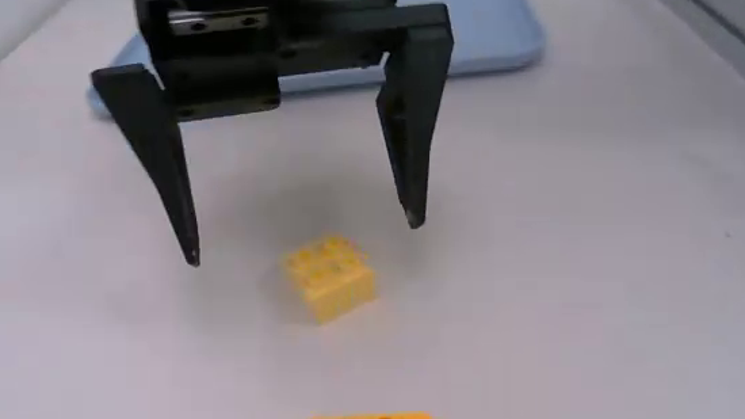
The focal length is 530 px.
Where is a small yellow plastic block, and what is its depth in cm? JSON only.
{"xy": [332, 277], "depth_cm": 24.7}
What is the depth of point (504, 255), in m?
0.268
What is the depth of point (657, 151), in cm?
31.0
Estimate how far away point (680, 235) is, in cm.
26.1
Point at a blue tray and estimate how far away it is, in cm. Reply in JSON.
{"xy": [495, 23], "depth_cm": 44.4}
